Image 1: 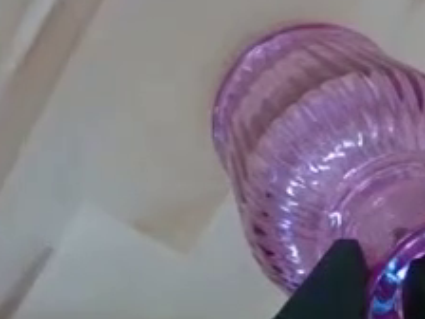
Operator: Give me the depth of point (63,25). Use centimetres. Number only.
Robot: 22.7
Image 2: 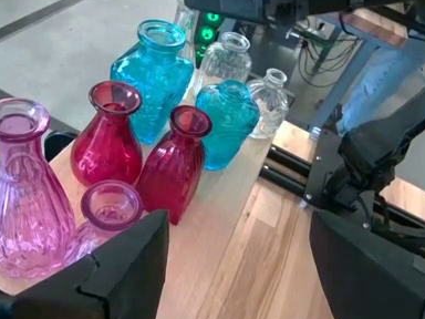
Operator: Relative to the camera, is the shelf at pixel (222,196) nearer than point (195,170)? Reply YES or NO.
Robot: NO
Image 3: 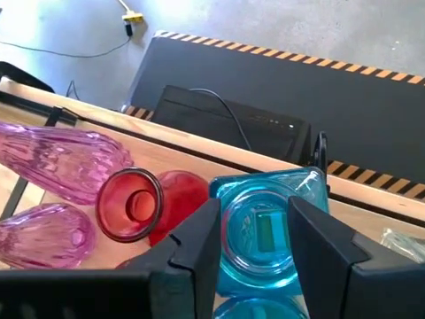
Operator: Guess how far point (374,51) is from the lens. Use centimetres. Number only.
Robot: 126.4
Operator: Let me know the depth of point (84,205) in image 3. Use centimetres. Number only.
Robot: 28.6
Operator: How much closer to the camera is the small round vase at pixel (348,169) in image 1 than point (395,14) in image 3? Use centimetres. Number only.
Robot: 116.4
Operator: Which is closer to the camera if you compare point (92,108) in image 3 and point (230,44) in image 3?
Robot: point (92,108) in image 3
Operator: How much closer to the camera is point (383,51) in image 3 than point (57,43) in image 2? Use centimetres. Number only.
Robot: 90.1
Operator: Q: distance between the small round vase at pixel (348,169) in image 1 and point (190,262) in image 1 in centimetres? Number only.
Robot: 14.9
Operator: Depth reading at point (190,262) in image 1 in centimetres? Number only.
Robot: 25.3
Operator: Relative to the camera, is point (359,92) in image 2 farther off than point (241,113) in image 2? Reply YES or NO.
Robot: YES
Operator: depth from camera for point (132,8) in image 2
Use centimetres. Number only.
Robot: 269.4
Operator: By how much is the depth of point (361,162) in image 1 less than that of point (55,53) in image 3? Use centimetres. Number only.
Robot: 167.5
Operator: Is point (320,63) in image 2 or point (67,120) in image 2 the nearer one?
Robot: point (67,120) in image 2
